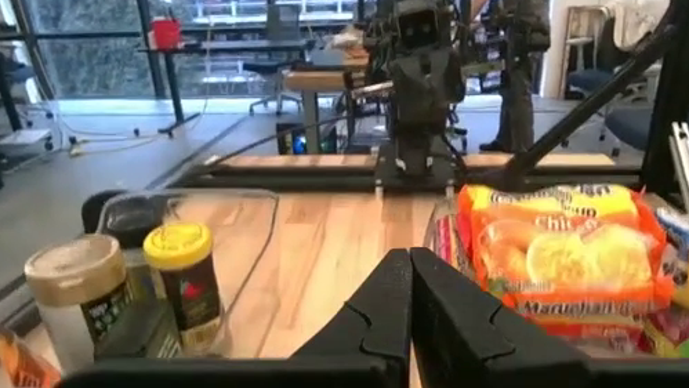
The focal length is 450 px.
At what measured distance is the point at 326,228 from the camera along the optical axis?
598 millimetres

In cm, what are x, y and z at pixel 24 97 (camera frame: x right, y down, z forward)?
(-312.5, -94.6, 452.9)

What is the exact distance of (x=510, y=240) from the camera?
28.2 cm

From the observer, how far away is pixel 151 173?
343.8 cm

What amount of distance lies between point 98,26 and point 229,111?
4.973 ft

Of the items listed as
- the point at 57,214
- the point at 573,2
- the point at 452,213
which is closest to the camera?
the point at 452,213

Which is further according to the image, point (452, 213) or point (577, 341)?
point (452, 213)

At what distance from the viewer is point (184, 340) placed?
35.9 cm

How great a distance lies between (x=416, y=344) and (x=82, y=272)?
11.47 inches

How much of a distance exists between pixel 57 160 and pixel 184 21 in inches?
68.13

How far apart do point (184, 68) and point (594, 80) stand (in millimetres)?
3892

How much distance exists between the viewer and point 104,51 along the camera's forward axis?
476.7 centimetres

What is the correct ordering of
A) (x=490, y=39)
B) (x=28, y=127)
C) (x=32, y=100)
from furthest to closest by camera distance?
(x=32, y=100) → (x=28, y=127) → (x=490, y=39)

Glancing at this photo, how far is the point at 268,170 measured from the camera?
0.778m

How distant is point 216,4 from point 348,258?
4398 mm

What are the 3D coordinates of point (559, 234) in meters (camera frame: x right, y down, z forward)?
(0.140, 0.026, 0.281)

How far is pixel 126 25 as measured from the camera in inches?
180.94

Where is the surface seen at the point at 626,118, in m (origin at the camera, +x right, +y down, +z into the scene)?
(1.379, -0.372, 2.089)

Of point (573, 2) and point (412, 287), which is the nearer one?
point (412, 287)

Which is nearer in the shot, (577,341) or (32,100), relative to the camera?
(577,341)

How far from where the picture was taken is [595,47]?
3.282 meters

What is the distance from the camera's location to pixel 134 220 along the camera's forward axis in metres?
0.393

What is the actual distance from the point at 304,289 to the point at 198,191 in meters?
0.336
